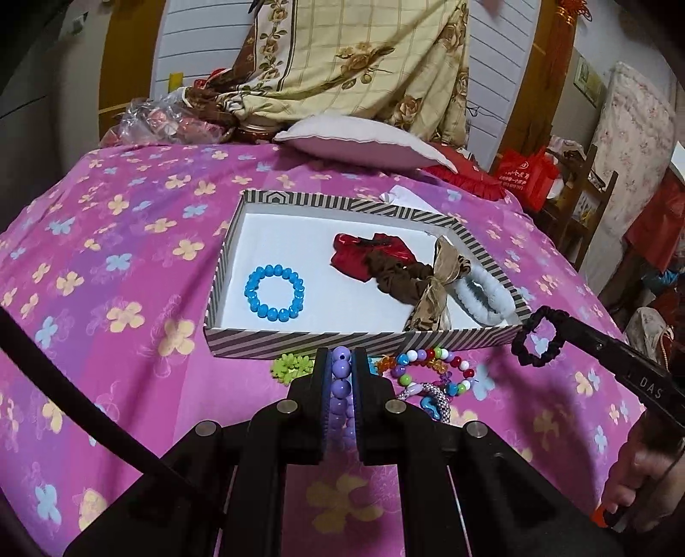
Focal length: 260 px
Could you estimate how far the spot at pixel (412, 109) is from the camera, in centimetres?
Estimated at 83.2 centimetres.

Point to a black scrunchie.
(537, 343)

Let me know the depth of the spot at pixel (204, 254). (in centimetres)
Close to 26.0 centimetres.

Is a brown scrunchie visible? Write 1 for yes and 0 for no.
1

